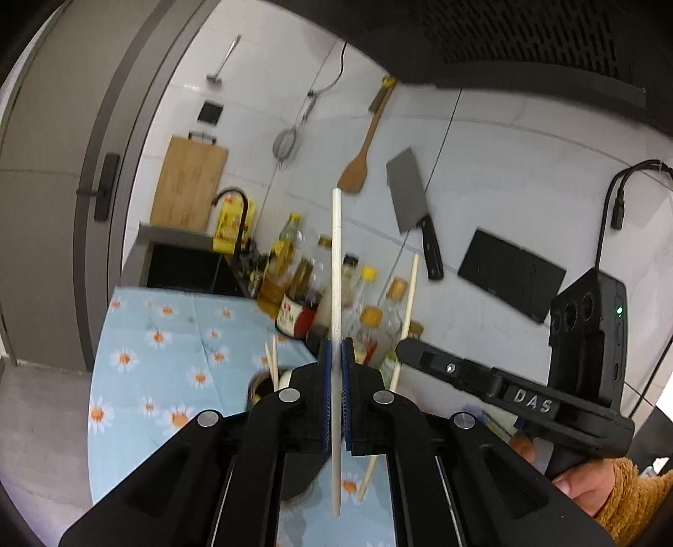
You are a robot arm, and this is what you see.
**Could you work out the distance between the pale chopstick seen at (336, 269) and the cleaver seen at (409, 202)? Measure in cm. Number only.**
40.6

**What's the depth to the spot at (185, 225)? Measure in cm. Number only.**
92.2

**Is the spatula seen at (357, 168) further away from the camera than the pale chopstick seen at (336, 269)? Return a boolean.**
True

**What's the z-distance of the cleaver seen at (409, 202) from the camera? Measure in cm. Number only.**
48.9

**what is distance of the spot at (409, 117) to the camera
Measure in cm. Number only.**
51.4

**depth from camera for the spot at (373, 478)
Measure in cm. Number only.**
31.4

